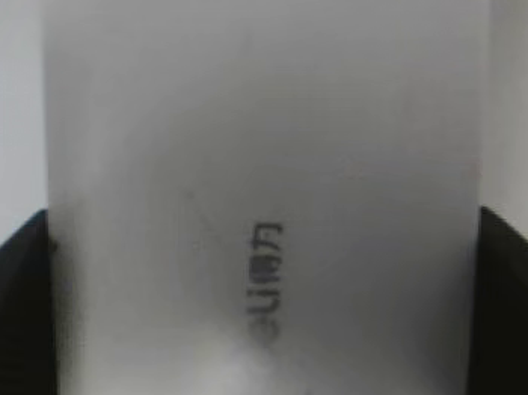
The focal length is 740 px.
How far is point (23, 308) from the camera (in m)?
0.09
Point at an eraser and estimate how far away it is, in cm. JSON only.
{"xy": [263, 115], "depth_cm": 10.5}
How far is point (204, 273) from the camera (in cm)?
10.8
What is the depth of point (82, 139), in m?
0.11
